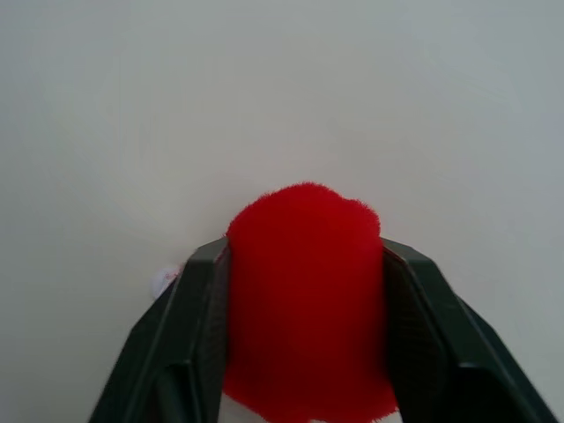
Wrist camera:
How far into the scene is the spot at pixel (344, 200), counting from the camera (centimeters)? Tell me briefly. Measured from the camera, the spot at pixel (344, 200) is 8.8 centimetres away.
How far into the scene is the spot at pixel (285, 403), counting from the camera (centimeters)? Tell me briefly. Measured from the camera, the spot at pixel (285, 403) is 7.6 centimetres away.
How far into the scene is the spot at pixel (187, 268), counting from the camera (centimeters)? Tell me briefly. Measured from the camera, the spot at pixel (187, 268) is 7.0 centimetres away.
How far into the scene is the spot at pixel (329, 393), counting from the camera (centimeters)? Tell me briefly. Measured from the camera, the spot at pixel (329, 393) is 7.4 centimetres away.
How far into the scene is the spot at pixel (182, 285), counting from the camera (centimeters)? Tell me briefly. Measured from the camera, the spot at pixel (182, 285) is 6.5 centimetres away.
